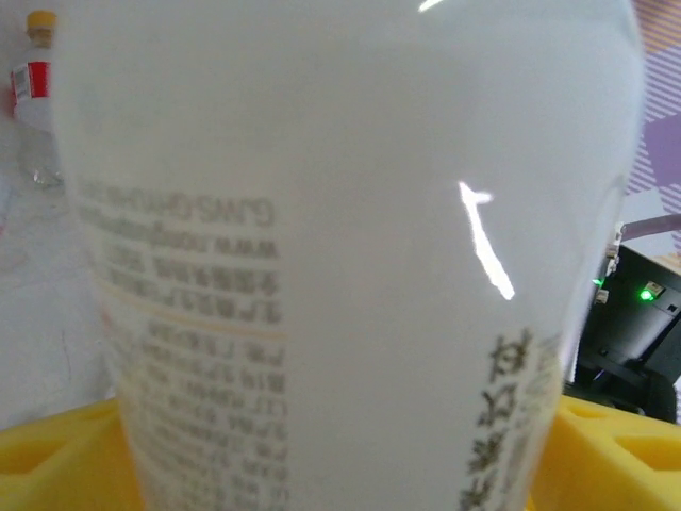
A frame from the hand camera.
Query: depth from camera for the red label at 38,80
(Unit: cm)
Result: 33.4 cm
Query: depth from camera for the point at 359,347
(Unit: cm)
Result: 6.3 cm
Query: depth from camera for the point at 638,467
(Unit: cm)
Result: 6.0 cm
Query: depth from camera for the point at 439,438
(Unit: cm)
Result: 6.8 cm
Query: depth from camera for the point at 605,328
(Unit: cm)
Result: 21.6 cm
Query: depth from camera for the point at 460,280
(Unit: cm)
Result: 6.6 cm
